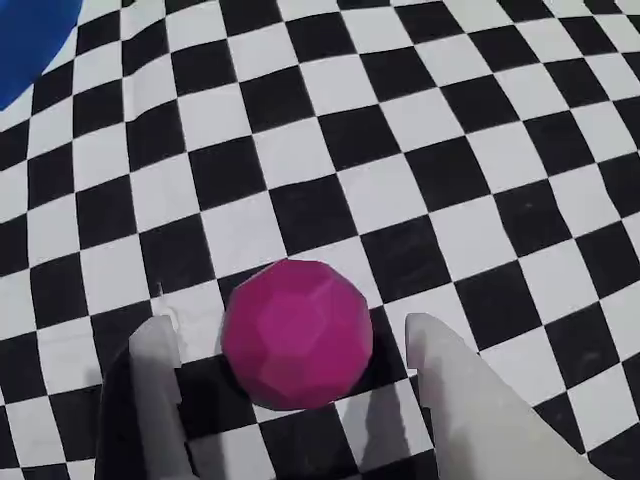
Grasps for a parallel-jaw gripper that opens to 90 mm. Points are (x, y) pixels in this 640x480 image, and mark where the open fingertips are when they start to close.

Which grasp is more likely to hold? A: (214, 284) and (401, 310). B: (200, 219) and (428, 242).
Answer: A

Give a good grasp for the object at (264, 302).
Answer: [[194, 383], [410, 304]]

